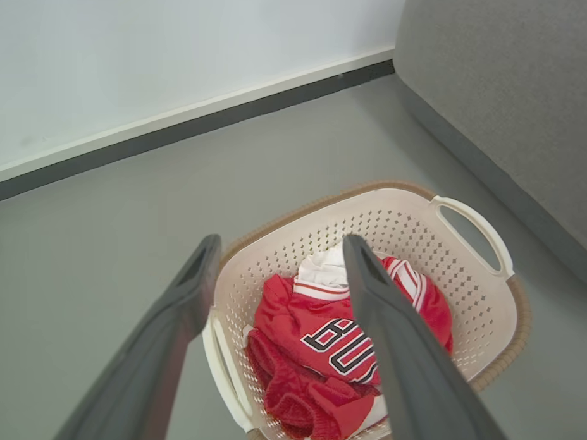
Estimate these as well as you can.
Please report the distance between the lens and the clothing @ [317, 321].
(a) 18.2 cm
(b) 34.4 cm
(b)
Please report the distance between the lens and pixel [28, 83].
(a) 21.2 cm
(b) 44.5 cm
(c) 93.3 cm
(b)
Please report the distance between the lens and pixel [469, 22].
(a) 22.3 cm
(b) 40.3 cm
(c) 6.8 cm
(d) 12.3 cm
(b)
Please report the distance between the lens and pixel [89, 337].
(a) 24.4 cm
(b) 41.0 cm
(b)
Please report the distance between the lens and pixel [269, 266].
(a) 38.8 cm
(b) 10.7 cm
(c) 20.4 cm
(a)
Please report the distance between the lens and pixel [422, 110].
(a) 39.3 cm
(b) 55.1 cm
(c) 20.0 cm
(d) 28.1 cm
(b)
